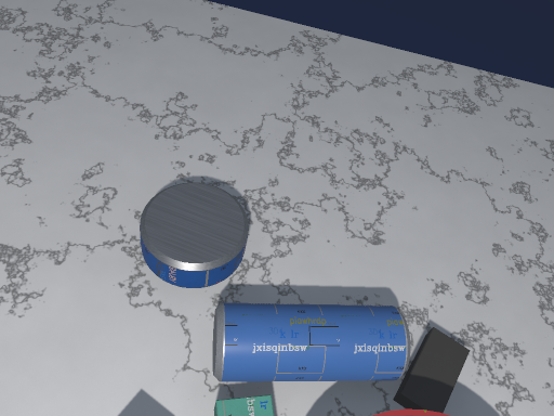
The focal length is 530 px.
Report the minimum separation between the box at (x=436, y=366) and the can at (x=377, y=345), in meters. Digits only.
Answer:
0.007
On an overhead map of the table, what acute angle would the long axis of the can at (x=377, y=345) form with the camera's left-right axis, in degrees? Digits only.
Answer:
4
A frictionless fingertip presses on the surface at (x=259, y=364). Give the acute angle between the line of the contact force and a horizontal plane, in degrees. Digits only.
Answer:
33
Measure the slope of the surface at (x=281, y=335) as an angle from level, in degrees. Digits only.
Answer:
13
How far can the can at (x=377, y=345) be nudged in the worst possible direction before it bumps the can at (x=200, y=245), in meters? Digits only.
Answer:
0.029
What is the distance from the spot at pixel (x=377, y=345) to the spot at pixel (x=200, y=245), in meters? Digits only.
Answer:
0.148
